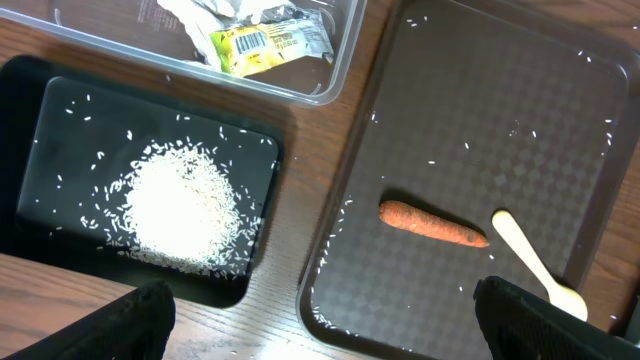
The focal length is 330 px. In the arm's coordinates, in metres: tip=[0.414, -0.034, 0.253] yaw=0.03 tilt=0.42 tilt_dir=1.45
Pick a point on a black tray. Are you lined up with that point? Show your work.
Black tray: at (501, 103)
Where the gripper would land: (304, 201)
Gap right in the image ~ 0.214 m
Gap up in the image ~ 0.112 m
Image right, in the arm's axes = (cos(yaw), sin(yaw)) = (cos(0.03), sin(0.03)) = (1.000, 0.030)
Image up, in the arm's axes = (-sin(yaw), cos(yaw)) = (-0.030, 1.000)
Move = gap right * image right + gap up * image up = 0.214 * (1.000, 0.030) + 0.112 * (-0.030, 1.000) = (0.211, 0.118) m
Goal = tip + move = (0.414, -0.034) + (0.211, 0.118) = (0.625, 0.084) m
Distance to move = sqrt(0.211**2 + 0.118**2) = 0.242 m
Lined up (within 0.02 m)? 0.242 >= 0.02, so no
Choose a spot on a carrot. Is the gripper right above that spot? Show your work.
Carrot: at (401, 215)
Where the gripper would land: (304, 201)
Gap right in the image ~ 0.099 m
Gap up in the image ~ -0.010 m
Image right, in the arm's axes = (cos(yaw), sin(yaw)) = (cos(0.03), sin(0.03)) = (1.000, 0.030)
Image up, in the arm's axes = (-sin(yaw), cos(yaw)) = (-0.030, 1.000)
Move = gap right * image right + gap up * image up = 0.099 * (1.000, 0.030) + (-0.010) * (-0.030, 1.000) = (0.099, -0.007) m
Goal = tip + move = (0.414, -0.034) + (0.099, -0.007) = (0.513, -0.041) m
Distance to move = sqrt(0.099**2 + (-0.007)**2) = 0.099 m
Lined up (within 0.02 m)? 0.099 >= 0.02, so no
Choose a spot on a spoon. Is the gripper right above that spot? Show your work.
Spoon: at (565, 299)
Where the gripper would land: (304, 201)
Gap right in the image ~ 0.286 m
Gap up in the image ~ -0.103 m
Image right, in the arm's axes = (cos(yaw), sin(yaw)) = (cos(0.03), sin(0.03)) = (1.000, 0.030)
Image up, in the arm's axes = (-sin(yaw), cos(yaw)) = (-0.030, 1.000)
Move = gap right * image right + gap up * image up = 0.286 * (1.000, 0.030) + (-0.103) * (-0.030, 1.000) = (0.289, -0.094) m
Goal = tip + move = (0.414, -0.034) + (0.289, -0.094) = (0.703, -0.128) m
Distance to move = sqrt(0.289**2 + (-0.094)**2) = 0.304 m
Lined up (within 0.02 m)? 0.304 >= 0.02, so no
